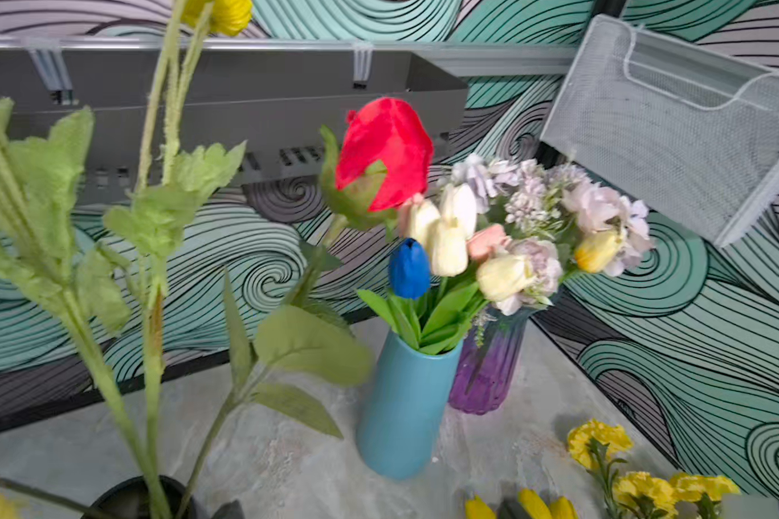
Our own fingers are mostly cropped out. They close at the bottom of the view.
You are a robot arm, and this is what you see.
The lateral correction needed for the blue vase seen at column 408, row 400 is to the right.
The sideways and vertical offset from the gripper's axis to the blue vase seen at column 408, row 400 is 4.0 centimetres to the right and 17.8 centimetres down.
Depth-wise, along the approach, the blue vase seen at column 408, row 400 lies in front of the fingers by 24.1 centimetres.
